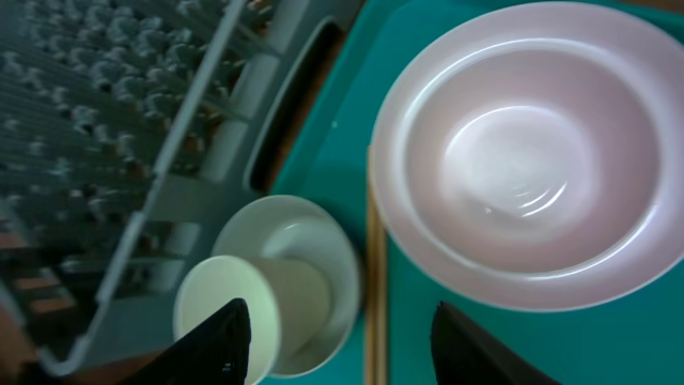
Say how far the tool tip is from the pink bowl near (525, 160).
18.4 centimeters
